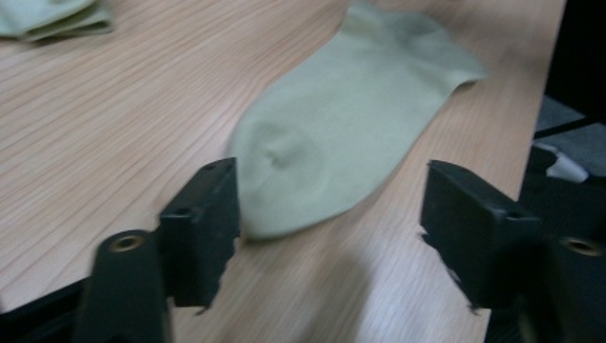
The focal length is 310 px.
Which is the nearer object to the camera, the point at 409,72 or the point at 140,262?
the point at 140,262

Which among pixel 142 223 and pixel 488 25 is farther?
pixel 488 25

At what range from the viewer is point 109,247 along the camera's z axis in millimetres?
64

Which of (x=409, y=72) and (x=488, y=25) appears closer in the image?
(x=409, y=72)

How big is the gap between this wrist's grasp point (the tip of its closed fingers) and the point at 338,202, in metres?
0.016

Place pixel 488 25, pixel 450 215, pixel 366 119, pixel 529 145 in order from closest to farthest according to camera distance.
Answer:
pixel 450 215 → pixel 366 119 → pixel 529 145 → pixel 488 25

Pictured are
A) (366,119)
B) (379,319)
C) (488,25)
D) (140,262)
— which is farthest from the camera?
(488,25)

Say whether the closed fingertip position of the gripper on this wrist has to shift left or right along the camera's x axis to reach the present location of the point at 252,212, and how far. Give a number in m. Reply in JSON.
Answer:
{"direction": "left", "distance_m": 0.029}

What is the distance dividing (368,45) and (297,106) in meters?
0.071

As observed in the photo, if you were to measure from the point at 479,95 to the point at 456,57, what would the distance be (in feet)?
0.093

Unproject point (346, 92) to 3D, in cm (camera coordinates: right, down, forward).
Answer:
(2.3, -4.2, 16.5)

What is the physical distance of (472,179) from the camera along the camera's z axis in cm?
8.4

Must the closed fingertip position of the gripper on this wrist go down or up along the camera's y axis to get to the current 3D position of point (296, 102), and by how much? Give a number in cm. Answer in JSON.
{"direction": "up", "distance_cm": 4.3}

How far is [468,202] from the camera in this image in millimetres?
76

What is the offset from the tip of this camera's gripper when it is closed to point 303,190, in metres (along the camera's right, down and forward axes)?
(-0.009, 0.000, 0.014)

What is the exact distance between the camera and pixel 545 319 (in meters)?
0.061

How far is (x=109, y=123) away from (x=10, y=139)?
33 millimetres

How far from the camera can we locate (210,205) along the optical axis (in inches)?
2.85

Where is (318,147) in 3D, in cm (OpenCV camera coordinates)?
(0.7, -1.1, 14.3)

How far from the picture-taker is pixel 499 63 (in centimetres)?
22.1

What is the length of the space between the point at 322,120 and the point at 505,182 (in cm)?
10.0

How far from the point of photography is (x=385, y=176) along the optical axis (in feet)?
0.467

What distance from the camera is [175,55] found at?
160 mm

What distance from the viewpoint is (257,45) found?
0.177m

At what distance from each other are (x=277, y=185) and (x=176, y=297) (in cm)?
6.5

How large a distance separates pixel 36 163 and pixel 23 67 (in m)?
0.054

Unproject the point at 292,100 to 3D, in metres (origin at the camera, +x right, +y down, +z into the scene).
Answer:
(-0.006, -0.036, 0.157)
